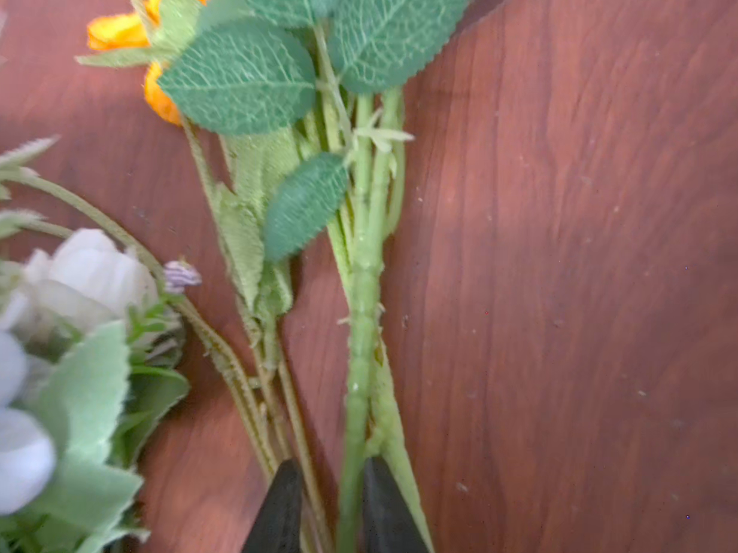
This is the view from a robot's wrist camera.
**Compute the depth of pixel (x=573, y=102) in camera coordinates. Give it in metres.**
0.120 metres

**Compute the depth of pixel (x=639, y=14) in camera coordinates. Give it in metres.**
0.121 metres

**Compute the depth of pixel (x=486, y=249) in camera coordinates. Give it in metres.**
0.119 metres

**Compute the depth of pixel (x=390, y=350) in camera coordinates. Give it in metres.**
0.120 metres

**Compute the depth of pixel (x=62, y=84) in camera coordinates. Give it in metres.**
0.164 metres

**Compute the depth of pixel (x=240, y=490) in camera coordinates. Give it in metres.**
0.122 metres

